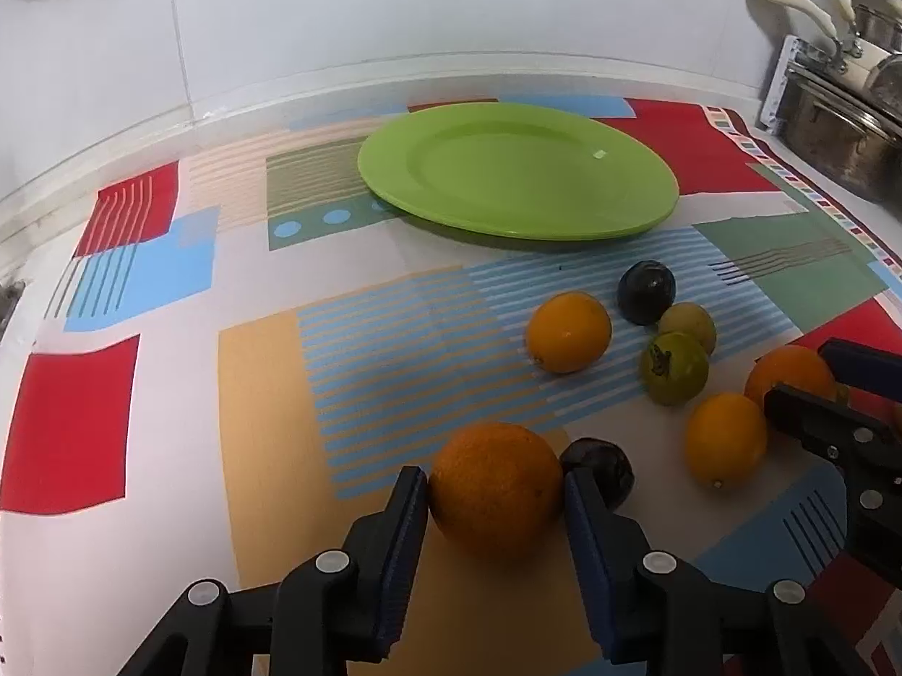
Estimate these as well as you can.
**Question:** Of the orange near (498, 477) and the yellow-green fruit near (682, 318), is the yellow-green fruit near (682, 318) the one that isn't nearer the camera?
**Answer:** Yes

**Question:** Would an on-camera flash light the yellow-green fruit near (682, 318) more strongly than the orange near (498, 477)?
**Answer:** No

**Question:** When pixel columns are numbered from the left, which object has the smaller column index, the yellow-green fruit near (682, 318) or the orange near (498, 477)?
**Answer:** The orange

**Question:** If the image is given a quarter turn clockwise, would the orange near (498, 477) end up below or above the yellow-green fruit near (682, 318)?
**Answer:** Above

